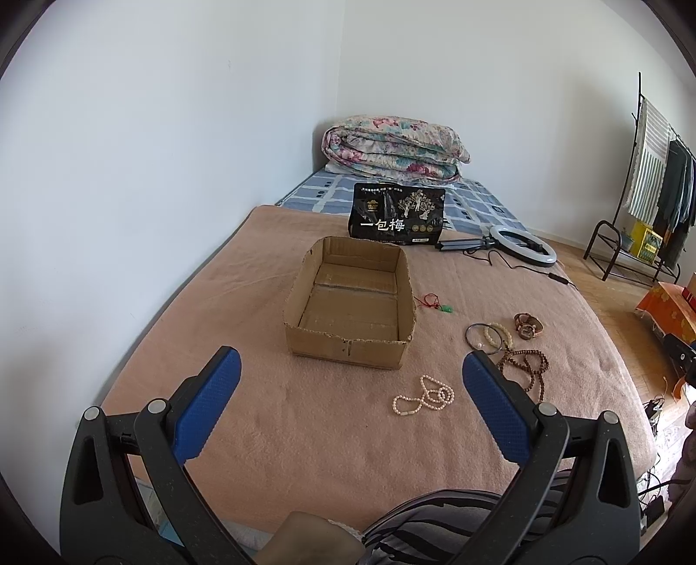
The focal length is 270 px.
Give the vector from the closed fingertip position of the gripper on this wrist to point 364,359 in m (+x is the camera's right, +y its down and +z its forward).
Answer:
(0.021, 0.077, 0.208)

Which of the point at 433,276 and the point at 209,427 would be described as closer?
the point at 209,427

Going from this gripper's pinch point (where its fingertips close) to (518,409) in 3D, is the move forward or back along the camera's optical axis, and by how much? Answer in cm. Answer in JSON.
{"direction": "back", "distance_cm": 6.5}

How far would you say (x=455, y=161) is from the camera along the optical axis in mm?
1192

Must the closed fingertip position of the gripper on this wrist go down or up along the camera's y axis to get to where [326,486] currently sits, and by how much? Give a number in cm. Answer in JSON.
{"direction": "down", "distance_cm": 18.9}

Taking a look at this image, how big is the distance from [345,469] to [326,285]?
0.325 meters

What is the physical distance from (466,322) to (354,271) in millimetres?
242

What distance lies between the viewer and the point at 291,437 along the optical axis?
26.1 centimetres

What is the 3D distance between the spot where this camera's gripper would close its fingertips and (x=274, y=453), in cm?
21.6

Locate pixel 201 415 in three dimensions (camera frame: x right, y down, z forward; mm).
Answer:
(-50, 49, 72)

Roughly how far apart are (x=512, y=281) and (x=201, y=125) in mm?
781

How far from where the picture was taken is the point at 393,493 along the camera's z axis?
0.691 ft

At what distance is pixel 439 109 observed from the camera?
4.696 feet

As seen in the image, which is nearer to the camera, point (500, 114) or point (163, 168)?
point (163, 168)

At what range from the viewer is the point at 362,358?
0.337 metres

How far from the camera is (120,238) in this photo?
29.2 cm

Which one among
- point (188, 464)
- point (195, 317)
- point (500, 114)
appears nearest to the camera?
point (188, 464)

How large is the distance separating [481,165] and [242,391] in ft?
6.217

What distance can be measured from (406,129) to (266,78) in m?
0.756

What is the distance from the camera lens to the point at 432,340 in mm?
405

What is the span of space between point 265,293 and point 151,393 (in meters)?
0.268

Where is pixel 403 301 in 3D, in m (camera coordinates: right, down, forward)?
(0.090, 0.045, 0.436)

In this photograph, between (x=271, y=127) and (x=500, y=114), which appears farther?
(x=500, y=114)

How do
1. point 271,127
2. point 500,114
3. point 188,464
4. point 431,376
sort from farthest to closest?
point 500,114
point 271,127
point 431,376
point 188,464

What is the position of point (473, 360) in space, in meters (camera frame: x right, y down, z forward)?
(0.052, 0.036, 0.099)

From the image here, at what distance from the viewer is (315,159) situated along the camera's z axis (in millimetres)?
1311

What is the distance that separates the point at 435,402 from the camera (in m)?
0.312
